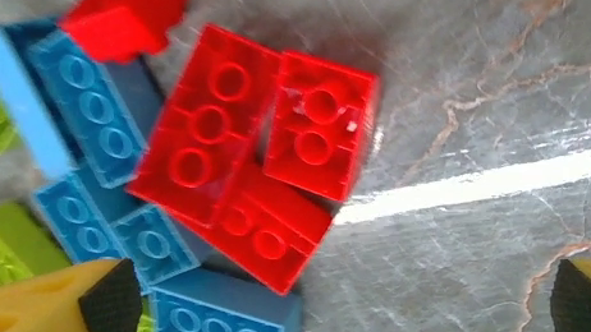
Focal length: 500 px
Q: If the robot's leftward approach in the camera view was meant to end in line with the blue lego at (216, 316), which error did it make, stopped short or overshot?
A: stopped short
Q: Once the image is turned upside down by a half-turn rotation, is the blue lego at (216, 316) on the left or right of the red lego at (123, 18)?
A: left
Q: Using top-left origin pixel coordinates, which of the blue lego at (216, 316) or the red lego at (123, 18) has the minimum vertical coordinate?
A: the red lego
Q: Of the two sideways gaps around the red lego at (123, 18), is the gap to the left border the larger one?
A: no
